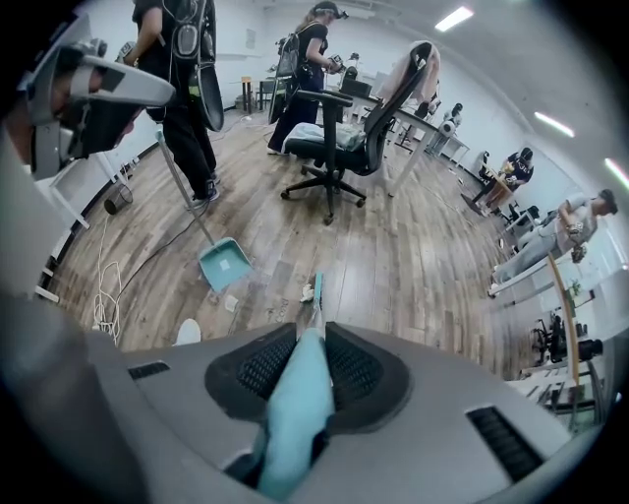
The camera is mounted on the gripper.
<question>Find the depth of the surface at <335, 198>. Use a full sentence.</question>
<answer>The surface at <335, 198> has a depth from the camera of 1.192 metres.</answer>
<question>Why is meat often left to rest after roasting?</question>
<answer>Resting lets the juices settle back through the meat so that less is lost when it is carved.</answer>
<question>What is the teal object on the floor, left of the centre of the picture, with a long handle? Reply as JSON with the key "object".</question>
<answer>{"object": "dustpan"}</answer>
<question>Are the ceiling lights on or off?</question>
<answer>The ceiling lights are on.</answer>
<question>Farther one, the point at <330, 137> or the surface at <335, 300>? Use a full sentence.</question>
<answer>Measured from the camera, the farther of the point at <330, 137> and the surface at <335, 300> is the surface at <335, 300>.</answer>
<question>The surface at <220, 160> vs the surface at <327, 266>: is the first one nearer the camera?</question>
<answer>no</answer>
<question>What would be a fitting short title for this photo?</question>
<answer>Sweeping up in a busy workspace</answer>
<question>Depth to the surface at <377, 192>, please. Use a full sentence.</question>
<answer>The surface at <377, 192> is at a depth of 1.348 metres.</answer>
